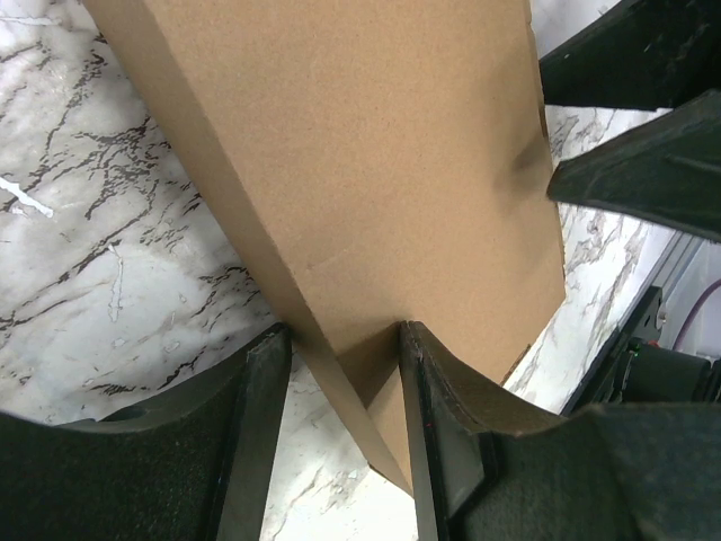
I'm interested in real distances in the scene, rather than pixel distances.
The distance of point 616,179 from point 635,267 is about thirty-one centimetres.
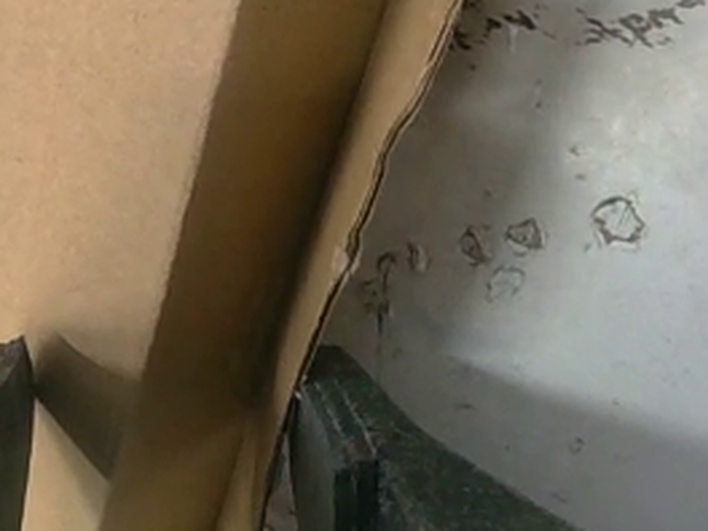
The distance of point 390,390 from point 620,33 is about six centimetres.
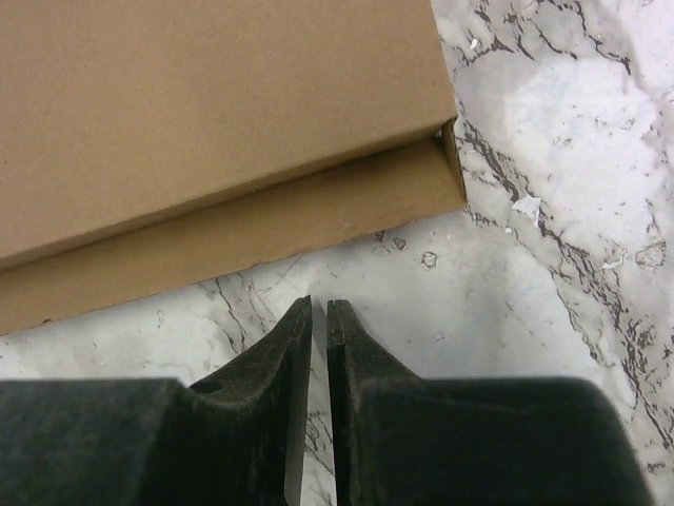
The distance of point 655,180 from point 193,251 is about fifteen centimetres.
